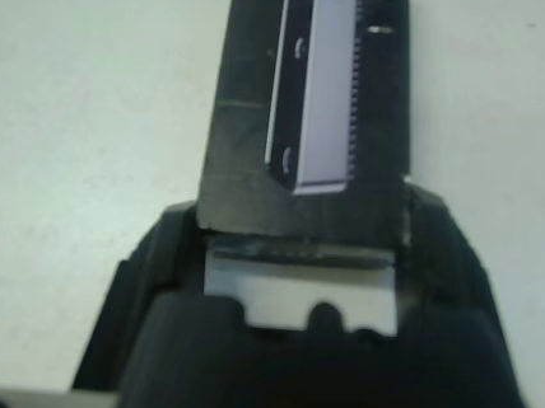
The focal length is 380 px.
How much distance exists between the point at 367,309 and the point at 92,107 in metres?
0.11

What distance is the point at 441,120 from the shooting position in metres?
0.13

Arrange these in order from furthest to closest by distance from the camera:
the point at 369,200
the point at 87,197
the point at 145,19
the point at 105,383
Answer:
the point at 145,19
the point at 87,197
the point at 369,200
the point at 105,383

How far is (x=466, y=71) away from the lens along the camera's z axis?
13.5 centimetres

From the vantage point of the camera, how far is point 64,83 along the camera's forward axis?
0.14 meters

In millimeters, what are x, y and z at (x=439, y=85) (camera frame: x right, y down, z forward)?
(59, -42, 133)

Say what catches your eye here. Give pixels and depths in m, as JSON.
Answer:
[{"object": "lid", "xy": [313, 78], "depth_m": 0.105}]

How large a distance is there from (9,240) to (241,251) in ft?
0.23

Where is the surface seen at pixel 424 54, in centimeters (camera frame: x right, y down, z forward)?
(5.5, -5.5, 13.8)

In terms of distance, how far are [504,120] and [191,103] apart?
107mm

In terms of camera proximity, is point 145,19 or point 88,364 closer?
point 88,364

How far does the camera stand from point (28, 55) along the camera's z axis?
0.458ft

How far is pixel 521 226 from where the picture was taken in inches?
4.47

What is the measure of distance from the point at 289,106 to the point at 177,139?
43 millimetres

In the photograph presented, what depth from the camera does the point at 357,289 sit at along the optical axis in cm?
10.7

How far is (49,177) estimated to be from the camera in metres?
0.12

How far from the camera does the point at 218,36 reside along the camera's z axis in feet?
0.47

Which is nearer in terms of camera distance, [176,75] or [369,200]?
[369,200]
